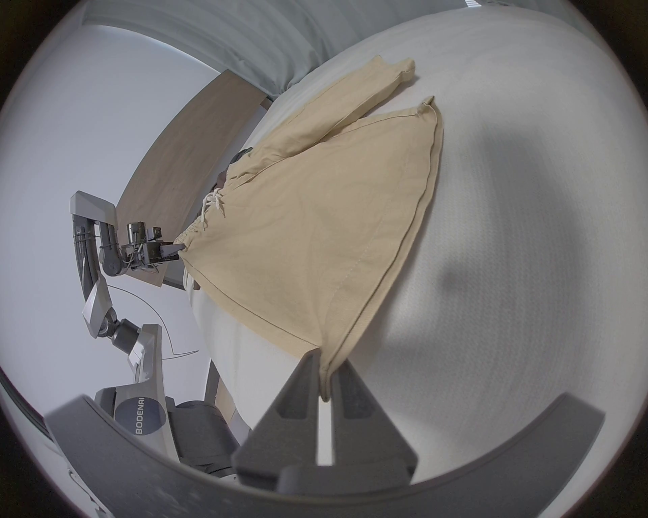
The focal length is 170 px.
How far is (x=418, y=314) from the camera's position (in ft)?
0.292

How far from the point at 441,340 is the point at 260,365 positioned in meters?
0.169

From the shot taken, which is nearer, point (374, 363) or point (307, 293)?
point (374, 363)

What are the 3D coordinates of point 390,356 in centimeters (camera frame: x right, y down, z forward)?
(3.9, 5.7, 9.0)

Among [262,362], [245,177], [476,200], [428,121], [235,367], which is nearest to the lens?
[476,200]

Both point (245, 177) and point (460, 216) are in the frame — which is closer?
point (460, 216)

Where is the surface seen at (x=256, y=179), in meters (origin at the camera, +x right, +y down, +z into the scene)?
(-0.122, -0.147, 0.292)

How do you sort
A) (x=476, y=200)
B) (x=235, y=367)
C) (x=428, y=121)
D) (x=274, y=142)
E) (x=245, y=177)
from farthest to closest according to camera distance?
(x=245, y=177), (x=274, y=142), (x=235, y=367), (x=428, y=121), (x=476, y=200)

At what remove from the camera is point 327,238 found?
0.143m

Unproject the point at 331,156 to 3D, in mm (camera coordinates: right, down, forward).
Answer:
(10, -122, 189)

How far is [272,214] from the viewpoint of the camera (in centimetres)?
22.2

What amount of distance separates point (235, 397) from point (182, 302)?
3.046 ft

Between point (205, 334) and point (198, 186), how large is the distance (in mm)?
885

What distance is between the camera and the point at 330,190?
164 mm

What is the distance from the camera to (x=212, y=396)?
37.79 inches

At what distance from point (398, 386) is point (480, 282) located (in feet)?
0.236

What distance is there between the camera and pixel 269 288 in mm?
167

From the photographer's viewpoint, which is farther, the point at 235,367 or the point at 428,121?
the point at 235,367

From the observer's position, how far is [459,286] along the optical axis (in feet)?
0.257

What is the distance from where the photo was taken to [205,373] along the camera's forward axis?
930 mm

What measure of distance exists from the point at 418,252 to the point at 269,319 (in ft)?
0.428

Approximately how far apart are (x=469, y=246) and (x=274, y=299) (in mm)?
154

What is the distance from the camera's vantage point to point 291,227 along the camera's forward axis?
0.185 metres
